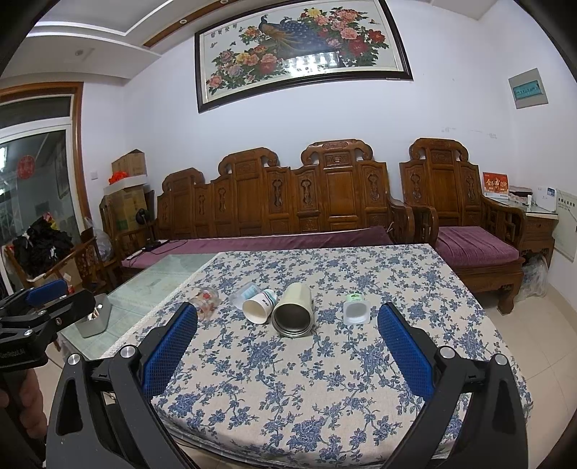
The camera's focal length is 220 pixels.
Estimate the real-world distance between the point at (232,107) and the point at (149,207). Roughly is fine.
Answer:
1.4 meters
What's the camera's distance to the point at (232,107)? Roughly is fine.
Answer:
1.6 meters
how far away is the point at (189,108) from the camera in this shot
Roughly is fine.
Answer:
1.7 meters
